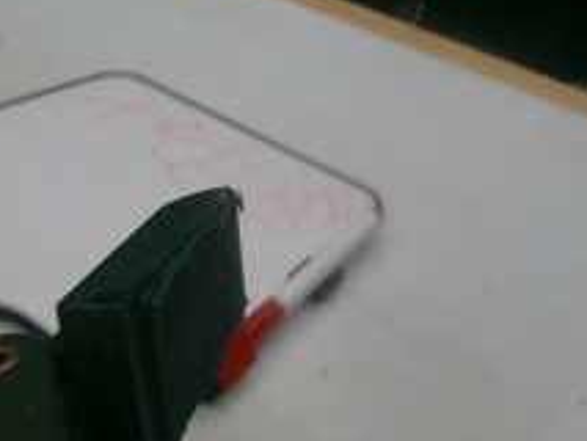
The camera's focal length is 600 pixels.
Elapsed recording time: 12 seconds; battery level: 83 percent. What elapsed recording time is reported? The reported elapsed recording time is 12 seconds.
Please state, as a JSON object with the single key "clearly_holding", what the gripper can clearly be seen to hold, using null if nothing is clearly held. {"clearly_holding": null}
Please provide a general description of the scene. A white board with a thin dark border and faint reddish scribbles lies on a pale surface. A marker with a white and red exterior rests along one side of the board. Dark green gripper parts appear in the foreground, and the image is somewhat blurred.
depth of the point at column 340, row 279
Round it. 26 centimeters, roughly.
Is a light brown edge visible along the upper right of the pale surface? Yes, a light brown edge is visible there.
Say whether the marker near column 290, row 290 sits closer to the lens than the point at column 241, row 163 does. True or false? True.
